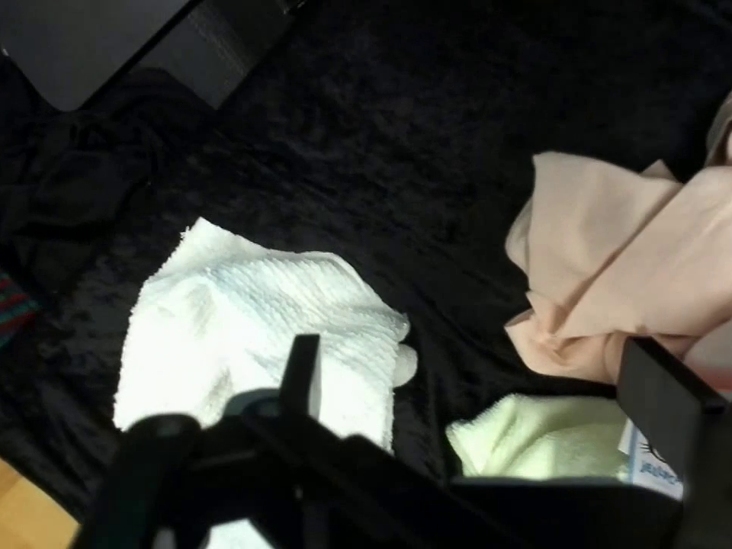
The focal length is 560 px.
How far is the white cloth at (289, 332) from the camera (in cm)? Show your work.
Actual size ≈ 15.7 cm
Edge pixels: (130, 321), (400, 341)
Apparent size = √((400 − 130)² + (341 − 321)²) = 271 px
Depth = focal length × actual size / apparent size = 560 × 15.7 / 271 = 32.4 cm
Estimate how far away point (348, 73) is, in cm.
30.0
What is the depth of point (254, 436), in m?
0.108
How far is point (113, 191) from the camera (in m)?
1.246
